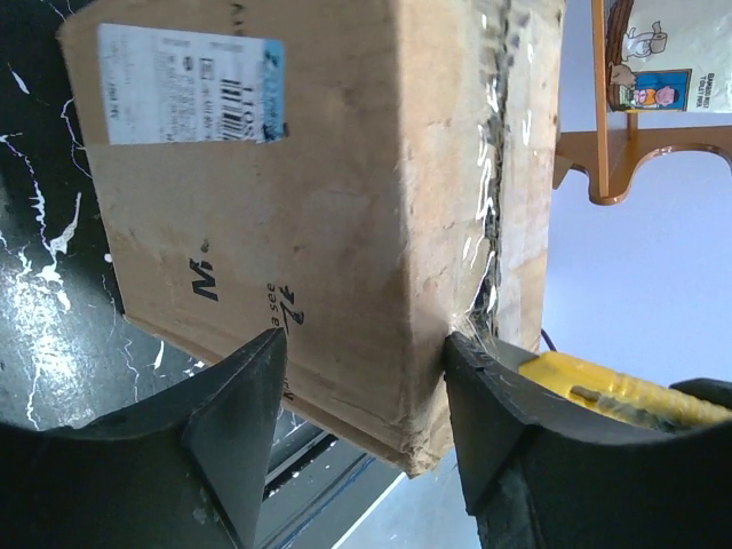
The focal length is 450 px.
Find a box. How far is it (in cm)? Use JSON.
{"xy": [321, 205], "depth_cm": 12.6}
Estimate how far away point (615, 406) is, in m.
0.14
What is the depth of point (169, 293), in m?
0.21
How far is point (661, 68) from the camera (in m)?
0.41
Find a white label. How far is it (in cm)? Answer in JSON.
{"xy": [176, 86], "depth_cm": 15.7}
